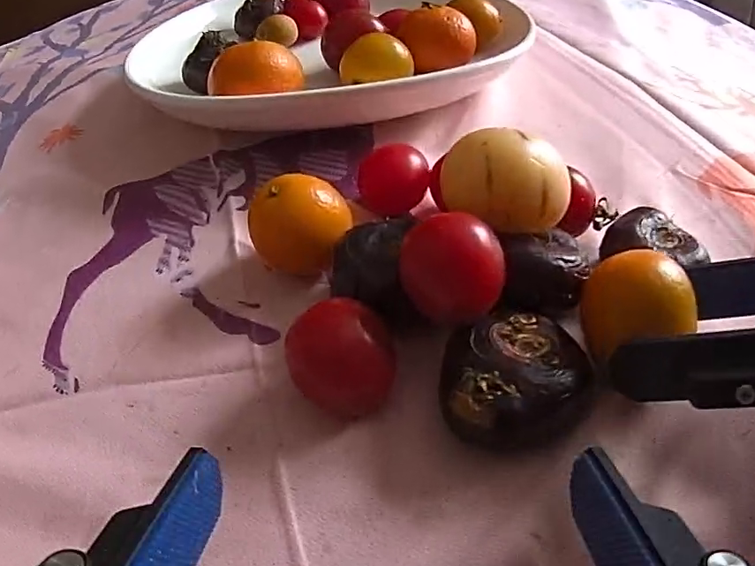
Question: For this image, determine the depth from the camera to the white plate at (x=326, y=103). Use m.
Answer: 0.223 m

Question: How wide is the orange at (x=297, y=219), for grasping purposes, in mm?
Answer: 33 mm

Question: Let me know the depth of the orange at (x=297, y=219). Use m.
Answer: 0.176 m

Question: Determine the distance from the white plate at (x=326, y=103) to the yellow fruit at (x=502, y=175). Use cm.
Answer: 10.5 cm

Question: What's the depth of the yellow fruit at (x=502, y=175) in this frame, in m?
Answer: 0.154 m

